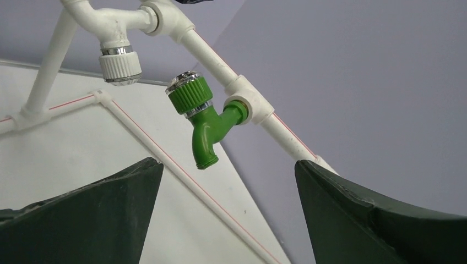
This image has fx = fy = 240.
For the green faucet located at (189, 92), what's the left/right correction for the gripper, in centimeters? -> left 3.5 centimeters
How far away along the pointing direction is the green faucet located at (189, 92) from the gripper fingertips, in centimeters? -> 7.7 centimeters
